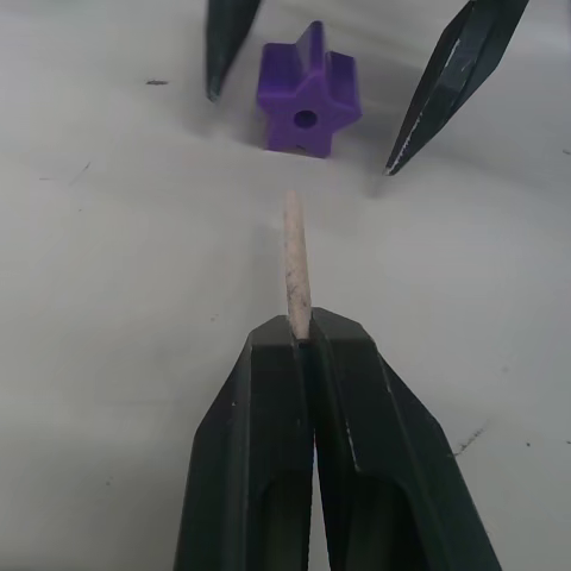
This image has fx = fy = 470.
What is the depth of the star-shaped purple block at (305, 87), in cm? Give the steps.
Real size ≈ 3.8 cm
Endpoints: (300, 37), (314, 156)
Apparent size = √((314 - 300)² + (156 - 37)²) = 120 px
Distance = focal length × real size / apparent size = 470 × 3.8 / 120 = 14.9 cm
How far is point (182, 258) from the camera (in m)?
0.131
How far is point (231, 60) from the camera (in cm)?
14.6
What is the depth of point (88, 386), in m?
0.112
